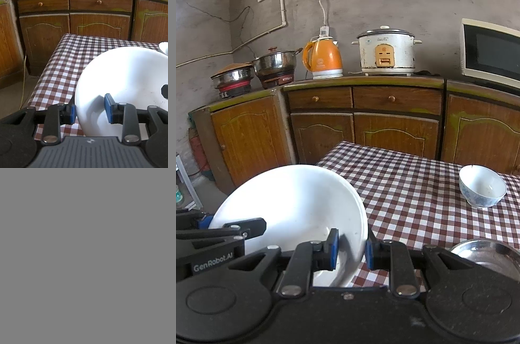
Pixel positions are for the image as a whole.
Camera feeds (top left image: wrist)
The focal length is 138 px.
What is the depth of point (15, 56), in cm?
92.6
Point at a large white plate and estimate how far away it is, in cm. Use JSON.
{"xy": [129, 81], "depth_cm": 17.9}
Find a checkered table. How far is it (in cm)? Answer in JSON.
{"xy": [63, 66], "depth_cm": 47.7}
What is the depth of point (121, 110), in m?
0.105
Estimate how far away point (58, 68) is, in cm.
46.5
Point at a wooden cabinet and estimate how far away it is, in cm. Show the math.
Pixel: (99, 23)
Edge pixels: (70, 21), (129, 27)
Apparent size = √((129 - 70)² + (27 - 21)²) = 59 px
Physical size ≈ 36.5 cm
Depth = focal length · physical size / apparent size = 138 · 36.5 / 59 = 85.4 cm
